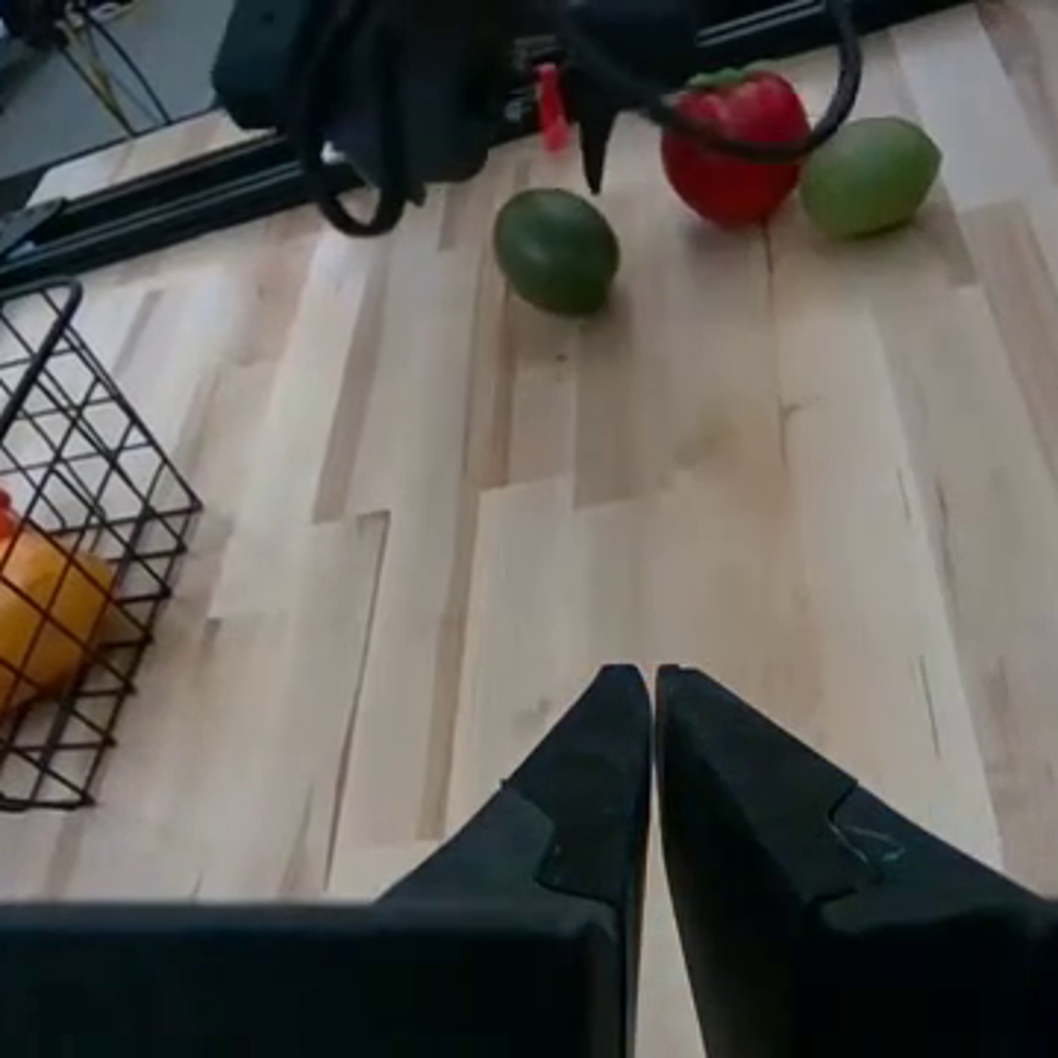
> For my lab report, what is the width of the fruit at (x=551, y=236)? Measure in millimetres.
59 millimeters
> How much distance separates the camera from the fruit at (x=551, y=236)? Measure in millimetres.
437 millimeters
